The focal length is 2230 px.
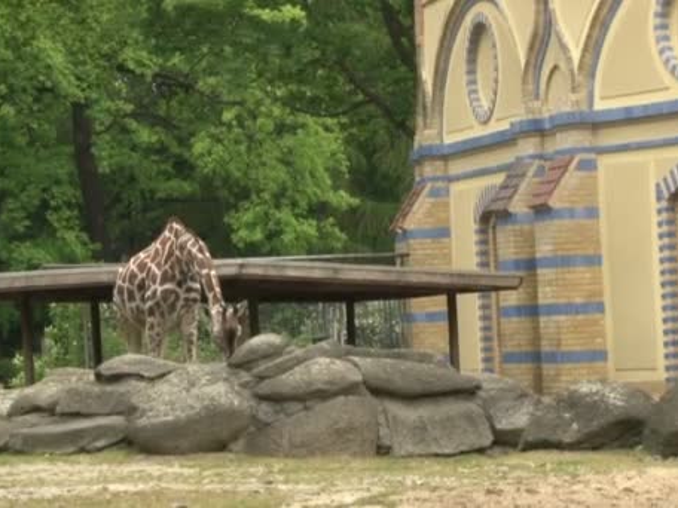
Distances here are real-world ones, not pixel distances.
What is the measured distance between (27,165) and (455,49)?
9842mm

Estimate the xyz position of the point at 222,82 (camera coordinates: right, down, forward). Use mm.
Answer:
(-2181, -3210, 41690)

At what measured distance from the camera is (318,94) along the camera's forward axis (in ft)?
152

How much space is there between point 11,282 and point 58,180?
17182 millimetres

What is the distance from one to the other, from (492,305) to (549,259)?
187 inches

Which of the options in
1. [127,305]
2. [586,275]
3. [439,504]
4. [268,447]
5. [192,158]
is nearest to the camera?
[439,504]

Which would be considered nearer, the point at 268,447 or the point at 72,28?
the point at 268,447

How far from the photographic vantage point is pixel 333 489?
17.7m

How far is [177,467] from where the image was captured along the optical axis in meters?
20.4

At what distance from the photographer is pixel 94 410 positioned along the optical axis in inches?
891

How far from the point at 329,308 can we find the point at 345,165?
5849 mm

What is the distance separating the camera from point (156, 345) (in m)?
25.6

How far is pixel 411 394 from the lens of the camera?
21.8 m

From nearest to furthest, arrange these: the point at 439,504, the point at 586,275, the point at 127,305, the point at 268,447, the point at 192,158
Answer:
the point at 439,504 → the point at 268,447 → the point at 127,305 → the point at 586,275 → the point at 192,158

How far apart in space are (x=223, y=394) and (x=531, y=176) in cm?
1171

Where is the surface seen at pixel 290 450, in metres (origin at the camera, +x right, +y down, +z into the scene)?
(-0.46, 1.87, 21.20)

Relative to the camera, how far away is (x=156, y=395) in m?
21.8

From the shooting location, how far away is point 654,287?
103ft

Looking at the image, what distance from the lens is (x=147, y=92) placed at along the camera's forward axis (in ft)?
150

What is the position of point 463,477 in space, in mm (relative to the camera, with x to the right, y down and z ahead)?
(1055, 1901, 18952)

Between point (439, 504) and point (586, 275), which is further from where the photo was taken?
point (586, 275)

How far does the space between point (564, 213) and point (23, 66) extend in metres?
11.7

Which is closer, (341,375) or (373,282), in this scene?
(341,375)
